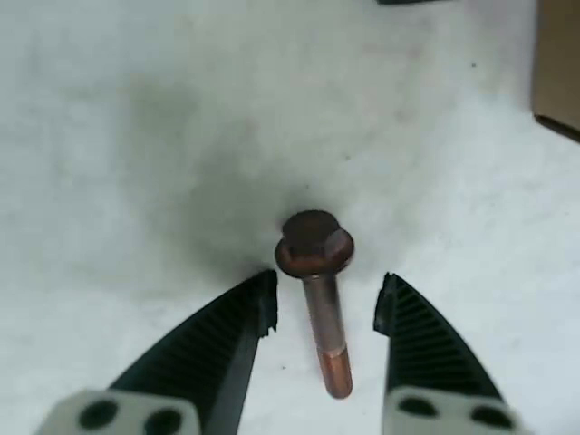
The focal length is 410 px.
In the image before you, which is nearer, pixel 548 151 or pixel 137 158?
pixel 137 158

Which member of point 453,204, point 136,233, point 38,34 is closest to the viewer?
point 38,34

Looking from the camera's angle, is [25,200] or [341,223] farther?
[341,223]

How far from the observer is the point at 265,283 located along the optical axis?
11.9 cm

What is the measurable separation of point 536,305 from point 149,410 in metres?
0.159

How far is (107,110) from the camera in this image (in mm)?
89

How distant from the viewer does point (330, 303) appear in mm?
121

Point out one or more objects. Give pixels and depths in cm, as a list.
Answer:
- copper bolt (314, 246): 10.8 cm

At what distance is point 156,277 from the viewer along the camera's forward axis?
11.2 cm

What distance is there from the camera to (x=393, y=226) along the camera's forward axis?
0.425ft

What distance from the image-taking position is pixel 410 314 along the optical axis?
0.106 meters

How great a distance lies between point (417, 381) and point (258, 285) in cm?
5.2

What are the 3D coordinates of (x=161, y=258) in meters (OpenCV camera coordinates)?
(-0.036, 0.011, 0.110)

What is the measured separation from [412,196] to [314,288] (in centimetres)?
4.2

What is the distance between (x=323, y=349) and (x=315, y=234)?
46 mm

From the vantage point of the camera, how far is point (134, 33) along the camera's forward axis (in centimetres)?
8.3

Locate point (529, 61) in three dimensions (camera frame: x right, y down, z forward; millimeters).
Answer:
(65, -44, 115)

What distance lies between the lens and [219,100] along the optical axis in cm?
9.4
